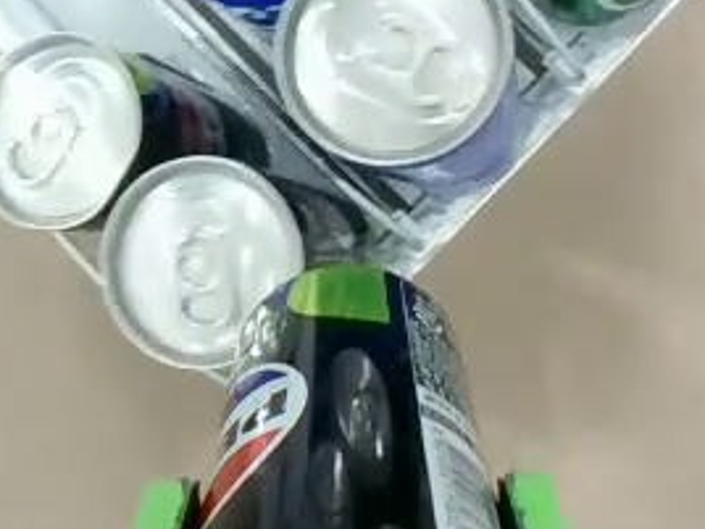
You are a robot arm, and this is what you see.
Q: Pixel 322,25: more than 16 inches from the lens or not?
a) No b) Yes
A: a
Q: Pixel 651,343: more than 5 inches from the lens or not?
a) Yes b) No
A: a
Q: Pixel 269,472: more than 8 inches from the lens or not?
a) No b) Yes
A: a
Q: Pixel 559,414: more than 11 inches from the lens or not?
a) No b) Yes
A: b
